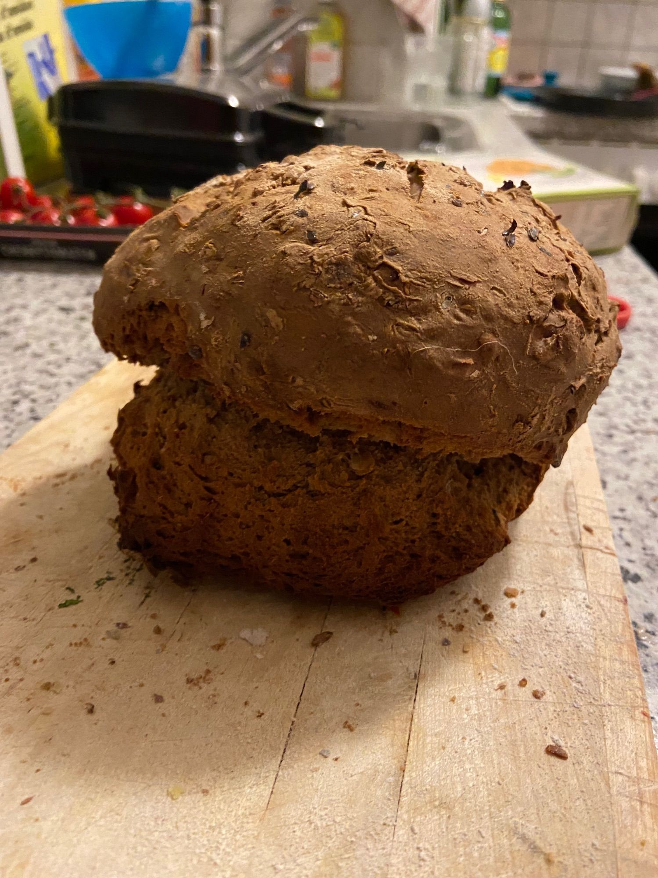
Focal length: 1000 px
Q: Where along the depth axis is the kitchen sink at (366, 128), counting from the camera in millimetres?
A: 1306 millimeters
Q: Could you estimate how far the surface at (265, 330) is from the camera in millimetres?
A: 601 millimeters
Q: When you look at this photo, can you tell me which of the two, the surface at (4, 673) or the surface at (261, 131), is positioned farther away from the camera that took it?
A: the surface at (261, 131)
